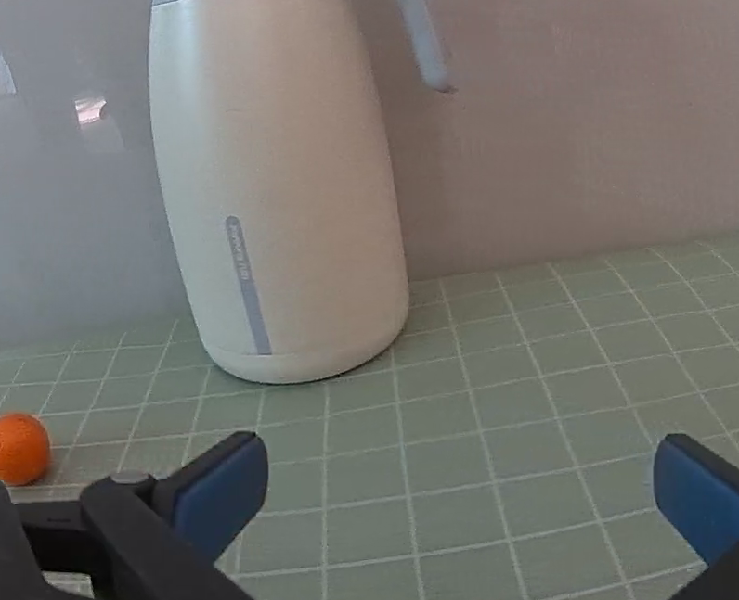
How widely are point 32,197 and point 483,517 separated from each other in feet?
1.324

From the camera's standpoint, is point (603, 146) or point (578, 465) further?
point (603, 146)

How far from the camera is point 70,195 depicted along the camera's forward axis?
18.96 inches

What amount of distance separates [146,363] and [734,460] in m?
0.352

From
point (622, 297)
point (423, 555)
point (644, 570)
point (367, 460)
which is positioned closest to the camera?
point (644, 570)

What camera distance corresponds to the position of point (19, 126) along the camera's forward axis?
45.9cm

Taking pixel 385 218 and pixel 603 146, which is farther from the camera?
pixel 603 146

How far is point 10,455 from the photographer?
1.063 feet

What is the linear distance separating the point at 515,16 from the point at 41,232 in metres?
0.383

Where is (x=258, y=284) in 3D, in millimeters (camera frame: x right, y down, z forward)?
(-58, -8, 358)

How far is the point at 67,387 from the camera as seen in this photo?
42.4cm

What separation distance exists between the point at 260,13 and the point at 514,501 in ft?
0.836

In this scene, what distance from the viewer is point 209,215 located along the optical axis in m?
0.353

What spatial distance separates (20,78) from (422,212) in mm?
316

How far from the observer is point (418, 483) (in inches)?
11.97

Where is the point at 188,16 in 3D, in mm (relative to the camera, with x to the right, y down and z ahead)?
(-95, -141, 322)

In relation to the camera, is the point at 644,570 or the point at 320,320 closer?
the point at 644,570

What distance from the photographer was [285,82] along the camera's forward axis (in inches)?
12.80

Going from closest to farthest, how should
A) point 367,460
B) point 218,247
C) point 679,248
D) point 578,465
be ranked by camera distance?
point 578,465 → point 367,460 → point 218,247 → point 679,248

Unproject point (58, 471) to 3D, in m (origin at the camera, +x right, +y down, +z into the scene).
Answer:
(-0.173, 0.094, 0.347)

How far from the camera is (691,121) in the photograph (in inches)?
17.83

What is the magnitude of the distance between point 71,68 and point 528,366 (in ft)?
1.210

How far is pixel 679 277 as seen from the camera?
0.419 m
